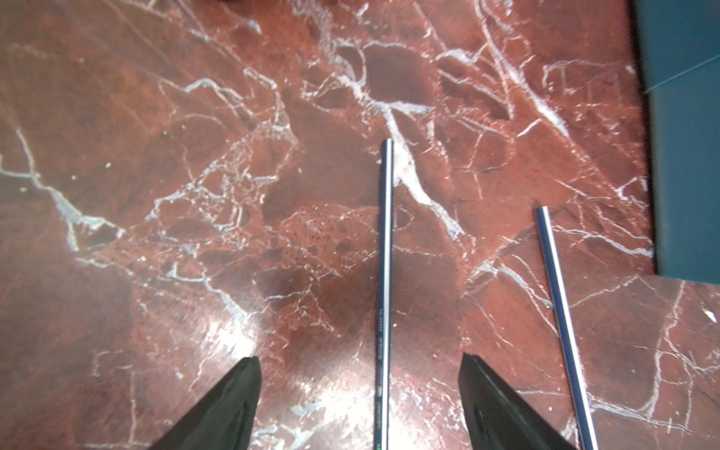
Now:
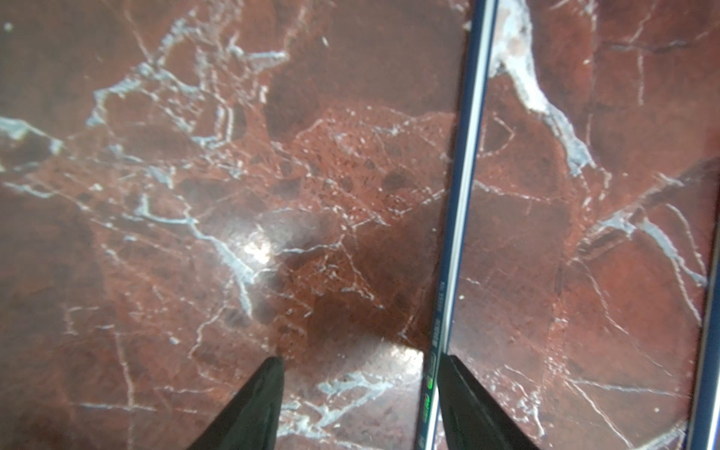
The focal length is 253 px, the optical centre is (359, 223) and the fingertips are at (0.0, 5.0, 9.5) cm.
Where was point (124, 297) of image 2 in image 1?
[145, 340]
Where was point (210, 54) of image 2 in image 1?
[231, 177]
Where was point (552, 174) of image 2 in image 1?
[440, 239]
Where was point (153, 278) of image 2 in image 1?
[171, 323]
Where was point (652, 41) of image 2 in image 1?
[479, 167]
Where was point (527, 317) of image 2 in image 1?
[442, 337]
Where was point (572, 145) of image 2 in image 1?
[448, 222]
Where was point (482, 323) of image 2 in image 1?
[411, 344]
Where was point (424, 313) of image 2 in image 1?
[370, 339]
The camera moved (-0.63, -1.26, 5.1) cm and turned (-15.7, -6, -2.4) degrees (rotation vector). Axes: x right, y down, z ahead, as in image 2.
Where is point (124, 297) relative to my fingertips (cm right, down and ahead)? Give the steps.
Same point in image 1: (145, 340)
Lens distortion: small
Without the rotation = (145, 340) rotated by (15.7, 6, 2.4) degrees = (197, 251)
Parallax in x = 197 - 124 = 73 px
Pixels from centre = 197 - 359 = -162 px
Depth = (focal length × move right - pixels from centre × move ahead) / parallax = (253 × (-0.63) - (-162) × 5.1) / 73 = (-159.39 - (-826.2)) / 73 = 666.81 / 73 = 9.1 cm
Right of the camera ≈ -8.5 cm
Down from the camera ≈ 2.5 cm
From the fingertips = (right, down, depth) - fingertips = (-8.5, 2.5, 9.1) - (0.0, 5.0, 9.5) = (-8.5, -2.5, -0.4) cm
Between the fingers? no
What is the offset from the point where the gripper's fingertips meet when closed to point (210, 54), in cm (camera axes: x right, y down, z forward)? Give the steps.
Same point in image 1: (231, 177)
Lens distortion: small
Without the rotation = (231, 177) rotated by (15.7, 6, 2.4) degrees = (256, 99)
Parallax in x = 256 - 210 = 46 px
Pixels from centre = 256 - 359 = -103 px
Depth = (focal length × move right - pixels from centre × move ahead) / parallax = (253 × (-0.63) - (-103) × 5.1) / 46 = (-159.39 - (-525.3)) / 46 = 365.91 / 46 = 8.0 cm
Right of the camera ≈ -4.7 cm
Down from the camera ≈ -5.0 cm
From the fingertips = (right, down, depth) - fingertips = (-4.7, -5.0, 8.0) - (0.0, 5.0, 9.5) = (-4.7, -10.0, -1.5) cm
Between the fingers? no
